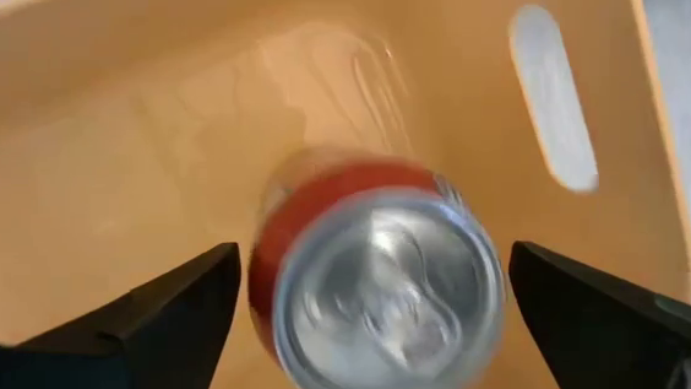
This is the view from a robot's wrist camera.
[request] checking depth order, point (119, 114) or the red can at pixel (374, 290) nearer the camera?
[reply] red can at pixel (374, 290)
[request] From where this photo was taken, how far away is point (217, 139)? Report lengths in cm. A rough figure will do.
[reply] 20
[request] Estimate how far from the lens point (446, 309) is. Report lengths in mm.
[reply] 98
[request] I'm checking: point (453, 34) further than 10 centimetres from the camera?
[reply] Yes
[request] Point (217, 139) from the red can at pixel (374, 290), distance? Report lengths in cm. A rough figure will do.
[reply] 14
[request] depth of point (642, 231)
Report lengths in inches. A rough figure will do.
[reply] 5
